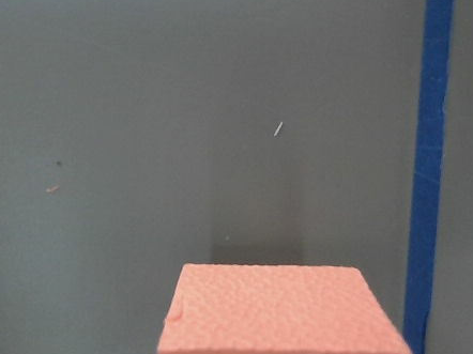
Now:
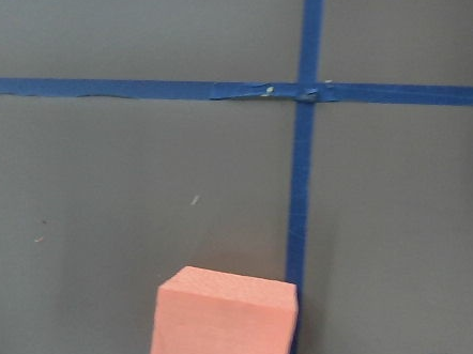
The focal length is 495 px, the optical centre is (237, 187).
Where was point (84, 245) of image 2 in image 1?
[116, 196]
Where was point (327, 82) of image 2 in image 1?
out of view
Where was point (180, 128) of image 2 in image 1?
[255, 23]
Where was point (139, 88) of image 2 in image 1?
out of view
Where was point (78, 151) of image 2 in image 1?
[106, 59]
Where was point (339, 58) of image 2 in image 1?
out of view
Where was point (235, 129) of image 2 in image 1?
[338, 24]
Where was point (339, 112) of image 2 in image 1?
out of view
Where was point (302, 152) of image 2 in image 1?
[436, 56]
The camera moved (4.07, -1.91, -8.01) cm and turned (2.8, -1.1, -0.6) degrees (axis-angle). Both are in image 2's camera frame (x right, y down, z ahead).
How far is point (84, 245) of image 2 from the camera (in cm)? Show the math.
Match in image 1: (116, 196)
Lens distortion: small
Without the rotation = (116, 196) rotated by (-2.8, 1.1, 0.6) degrees = (126, 219)
Parallax in x = 126 − 84 = 42 px
Pixels from centre = 126 − 237 = -111 px
Depth = (focal length × move right − pixels from centre × move ahead) / parallax = (495 × 4.07 − (-111) × (-8.01)) / 42 = (2014.65 − 889.11) / 42 = 1125.54 / 42 = 26.8 cm
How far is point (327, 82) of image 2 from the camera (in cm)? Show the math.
Match in image 1: out of view, so can't triangulate
Depth ≈ 25.3 cm
